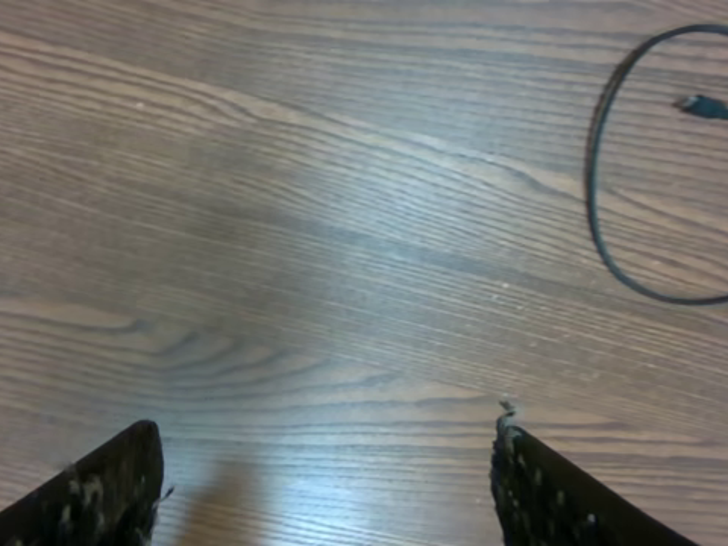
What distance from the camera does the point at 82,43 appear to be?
11.73 inches

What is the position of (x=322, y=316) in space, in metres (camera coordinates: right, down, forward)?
(-0.029, 0.030, 0.339)

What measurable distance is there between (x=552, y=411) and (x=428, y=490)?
4.27 inches

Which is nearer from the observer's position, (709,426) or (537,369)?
(537,369)

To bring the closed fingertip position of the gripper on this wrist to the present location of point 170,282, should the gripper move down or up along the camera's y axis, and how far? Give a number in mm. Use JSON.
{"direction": "up", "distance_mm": 27}

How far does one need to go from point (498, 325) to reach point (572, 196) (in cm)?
10.3

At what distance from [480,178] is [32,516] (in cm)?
32.3

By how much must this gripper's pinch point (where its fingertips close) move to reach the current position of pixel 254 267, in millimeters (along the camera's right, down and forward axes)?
(-67, -38, 234)

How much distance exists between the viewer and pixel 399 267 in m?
0.342

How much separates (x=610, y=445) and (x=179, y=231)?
0.350 meters

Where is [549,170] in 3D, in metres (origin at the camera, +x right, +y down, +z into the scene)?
(0.127, -0.070, 0.346)

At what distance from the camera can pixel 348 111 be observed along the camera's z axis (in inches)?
12.76

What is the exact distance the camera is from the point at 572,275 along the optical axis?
358 mm

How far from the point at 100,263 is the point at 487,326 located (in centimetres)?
26.9

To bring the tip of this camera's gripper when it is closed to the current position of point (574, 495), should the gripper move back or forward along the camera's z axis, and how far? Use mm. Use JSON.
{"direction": "back", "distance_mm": 27}

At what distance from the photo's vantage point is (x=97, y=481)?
67 millimetres

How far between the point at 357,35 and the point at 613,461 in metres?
0.359

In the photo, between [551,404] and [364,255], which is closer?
[364,255]

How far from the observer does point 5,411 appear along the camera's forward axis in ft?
1.047

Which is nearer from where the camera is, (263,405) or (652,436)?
(263,405)

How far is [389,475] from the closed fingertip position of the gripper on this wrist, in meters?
0.291

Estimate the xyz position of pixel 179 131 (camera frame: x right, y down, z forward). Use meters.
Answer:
(-0.120, -0.092, 0.312)

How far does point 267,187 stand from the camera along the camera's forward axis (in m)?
0.324

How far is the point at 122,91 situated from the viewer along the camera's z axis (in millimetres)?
304

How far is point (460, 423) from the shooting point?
363mm

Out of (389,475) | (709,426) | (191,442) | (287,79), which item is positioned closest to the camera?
(287,79)

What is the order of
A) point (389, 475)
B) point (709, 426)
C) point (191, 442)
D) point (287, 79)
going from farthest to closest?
point (709, 426)
point (389, 475)
point (191, 442)
point (287, 79)
